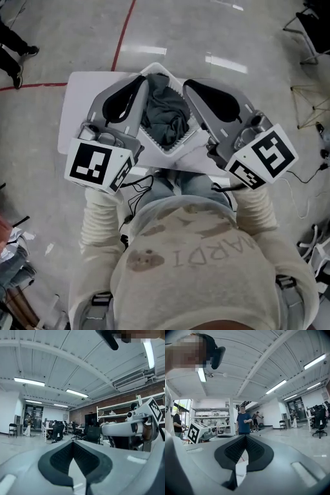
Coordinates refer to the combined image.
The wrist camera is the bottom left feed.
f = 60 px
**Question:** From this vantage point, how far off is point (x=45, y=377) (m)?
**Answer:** 2.09 metres

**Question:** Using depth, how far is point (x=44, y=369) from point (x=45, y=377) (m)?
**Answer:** 0.46 metres

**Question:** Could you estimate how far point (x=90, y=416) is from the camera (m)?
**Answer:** 4.17 metres

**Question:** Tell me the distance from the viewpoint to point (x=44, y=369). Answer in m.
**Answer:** 1.69 metres

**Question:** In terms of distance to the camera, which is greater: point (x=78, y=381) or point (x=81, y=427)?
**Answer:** point (x=81, y=427)

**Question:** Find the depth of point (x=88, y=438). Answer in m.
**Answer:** 2.32 metres

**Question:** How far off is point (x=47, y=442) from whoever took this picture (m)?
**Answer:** 2.66 metres

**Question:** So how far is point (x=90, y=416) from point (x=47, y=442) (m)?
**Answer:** 3.07 metres

